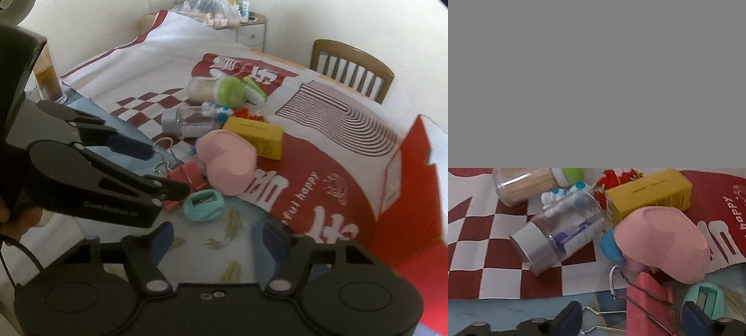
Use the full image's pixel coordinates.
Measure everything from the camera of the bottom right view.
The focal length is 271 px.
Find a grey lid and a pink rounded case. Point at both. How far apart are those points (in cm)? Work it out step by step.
Grey lid: pixel (537, 246), depth ≈ 18.1 cm
Pink rounded case: pixel (661, 246), depth ≈ 18.5 cm
Offset across the image ≈ 8.6 cm
Depth offset = 18.5 - 18.1 = 0.4 cm
Total distance = √(offset across the image² + depth offset²) = √(8.6² + 0.4²) = 8.6 cm
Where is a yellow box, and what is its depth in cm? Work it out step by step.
Location: (647, 193)
Edges: (606, 204), (691, 186)
Apparent size = √((691 - 606)² + (204 - 186)²) = 87 px
Physical size ≈ 7.6 cm
Depth = focal length × physical size / apparent size = 271 × 7.6 / 87 = 23.7 cm
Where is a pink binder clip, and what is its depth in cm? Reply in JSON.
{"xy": [651, 319], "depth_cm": 16.6}
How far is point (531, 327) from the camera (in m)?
0.099
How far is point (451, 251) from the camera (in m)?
0.204
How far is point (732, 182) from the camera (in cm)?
29.7
